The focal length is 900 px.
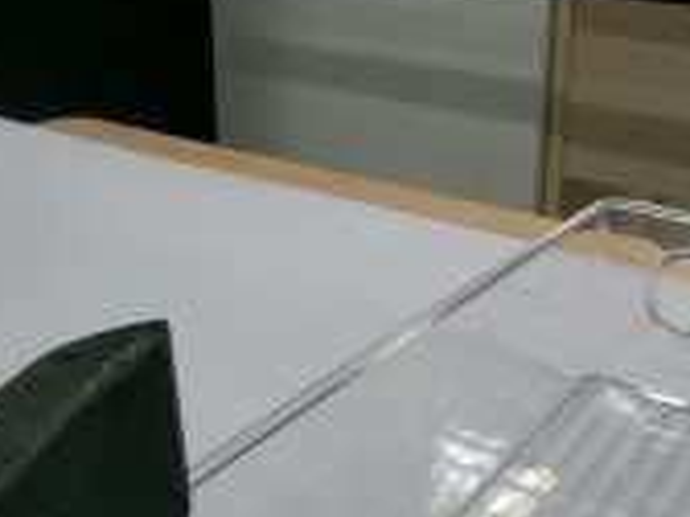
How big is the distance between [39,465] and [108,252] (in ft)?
1.33

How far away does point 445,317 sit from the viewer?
0.779 ft

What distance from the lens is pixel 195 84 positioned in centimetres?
169.8

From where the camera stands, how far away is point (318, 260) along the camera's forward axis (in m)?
0.46

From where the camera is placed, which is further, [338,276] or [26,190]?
[26,190]

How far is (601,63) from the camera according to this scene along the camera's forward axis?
58.24 inches

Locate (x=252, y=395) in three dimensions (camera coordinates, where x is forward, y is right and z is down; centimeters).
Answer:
(33.4, -3.2, 5.0)

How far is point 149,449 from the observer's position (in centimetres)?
9.0

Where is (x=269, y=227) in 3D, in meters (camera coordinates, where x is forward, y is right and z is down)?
(0.499, -0.038, -0.016)

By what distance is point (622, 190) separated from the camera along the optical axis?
1556mm

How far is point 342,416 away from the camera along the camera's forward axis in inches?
9.50

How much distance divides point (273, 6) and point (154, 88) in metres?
0.31

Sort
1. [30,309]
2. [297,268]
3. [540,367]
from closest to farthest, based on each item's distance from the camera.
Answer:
[540,367]
[30,309]
[297,268]

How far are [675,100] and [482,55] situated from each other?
354 millimetres

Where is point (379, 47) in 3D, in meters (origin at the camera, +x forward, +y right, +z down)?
(1.702, 0.073, -0.394)

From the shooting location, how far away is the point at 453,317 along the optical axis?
243mm

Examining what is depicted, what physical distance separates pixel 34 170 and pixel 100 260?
0.17 metres

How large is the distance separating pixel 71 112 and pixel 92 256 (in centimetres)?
126.9

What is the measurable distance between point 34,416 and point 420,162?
1.68 meters

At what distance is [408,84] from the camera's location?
169.1 cm

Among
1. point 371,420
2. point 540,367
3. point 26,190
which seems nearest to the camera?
point 371,420

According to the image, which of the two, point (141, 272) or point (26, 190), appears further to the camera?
point (26, 190)
